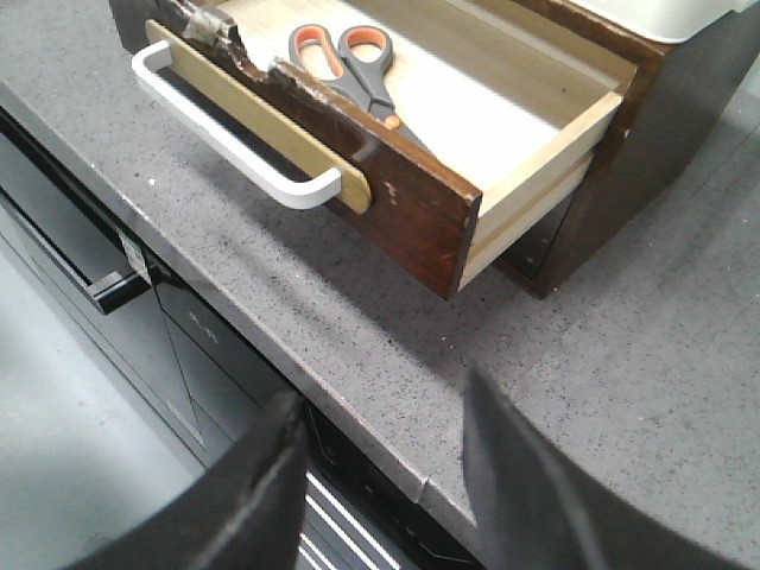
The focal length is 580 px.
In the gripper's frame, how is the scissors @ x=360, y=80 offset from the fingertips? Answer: left 1.6 cm; up 5.2 cm; forward 32.7 cm
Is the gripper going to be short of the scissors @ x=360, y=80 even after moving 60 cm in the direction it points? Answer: no
